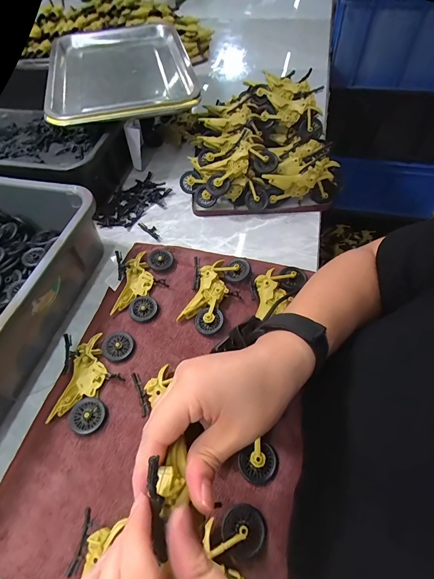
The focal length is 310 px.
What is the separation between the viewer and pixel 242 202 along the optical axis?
0.523 m

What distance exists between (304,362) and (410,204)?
1332 mm

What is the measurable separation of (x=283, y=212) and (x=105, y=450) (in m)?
0.423

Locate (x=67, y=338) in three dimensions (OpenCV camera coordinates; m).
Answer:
(-0.182, 0.059, 0.380)

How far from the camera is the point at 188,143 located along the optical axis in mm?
633

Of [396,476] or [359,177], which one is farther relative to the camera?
[359,177]

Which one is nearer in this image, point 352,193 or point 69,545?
point 69,545

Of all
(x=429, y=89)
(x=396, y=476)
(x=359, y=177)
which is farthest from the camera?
(x=359, y=177)

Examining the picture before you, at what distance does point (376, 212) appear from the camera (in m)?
1.306

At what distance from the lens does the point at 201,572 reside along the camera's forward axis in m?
0.146

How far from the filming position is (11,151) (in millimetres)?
662

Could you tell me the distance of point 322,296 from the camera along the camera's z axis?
28.6cm

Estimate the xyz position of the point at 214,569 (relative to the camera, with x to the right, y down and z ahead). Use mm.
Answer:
(-1, 133, 148)

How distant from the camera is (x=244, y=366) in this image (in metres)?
0.199

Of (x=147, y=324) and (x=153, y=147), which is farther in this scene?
(x=153, y=147)

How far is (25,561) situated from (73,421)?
11.5 centimetres

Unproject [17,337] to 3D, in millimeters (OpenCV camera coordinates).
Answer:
(-224, 54, 349)

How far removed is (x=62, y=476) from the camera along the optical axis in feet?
1.023

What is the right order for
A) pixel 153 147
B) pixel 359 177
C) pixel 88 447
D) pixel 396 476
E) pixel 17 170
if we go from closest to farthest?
pixel 396 476
pixel 88 447
pixel 17 170
pixel 153 147
pixel 359 177

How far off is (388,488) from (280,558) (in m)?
0.107

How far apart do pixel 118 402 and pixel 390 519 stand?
0.904 ft

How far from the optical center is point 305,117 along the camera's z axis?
0.528 meters
